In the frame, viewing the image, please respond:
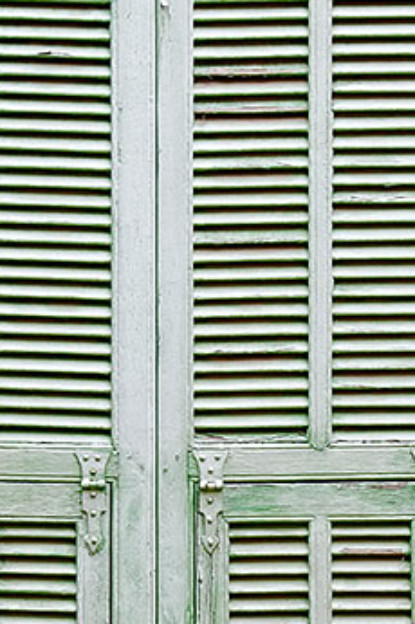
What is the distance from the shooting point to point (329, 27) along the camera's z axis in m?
2.92

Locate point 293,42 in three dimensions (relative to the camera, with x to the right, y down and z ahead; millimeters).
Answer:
(183, -579, 2922)

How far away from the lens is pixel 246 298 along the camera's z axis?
2857mm

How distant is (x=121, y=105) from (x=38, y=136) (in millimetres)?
192

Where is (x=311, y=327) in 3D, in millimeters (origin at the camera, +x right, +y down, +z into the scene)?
(224, 35, 2849)

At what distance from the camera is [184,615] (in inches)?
108

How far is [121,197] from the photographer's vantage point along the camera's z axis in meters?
2.85

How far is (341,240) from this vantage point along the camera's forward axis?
9.46ft

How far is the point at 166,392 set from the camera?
282 centimetres

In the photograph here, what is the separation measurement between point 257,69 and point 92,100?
1.19 ft

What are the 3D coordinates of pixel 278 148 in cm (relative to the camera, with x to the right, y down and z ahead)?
(15, -35, 289)

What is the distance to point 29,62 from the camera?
2.88 m

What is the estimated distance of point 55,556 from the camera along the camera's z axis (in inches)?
109

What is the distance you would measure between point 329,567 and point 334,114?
0.98m

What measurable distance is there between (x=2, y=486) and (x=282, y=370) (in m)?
0.66

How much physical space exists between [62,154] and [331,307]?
26.5 inches

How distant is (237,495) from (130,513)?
233 mm

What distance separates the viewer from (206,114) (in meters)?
2.90
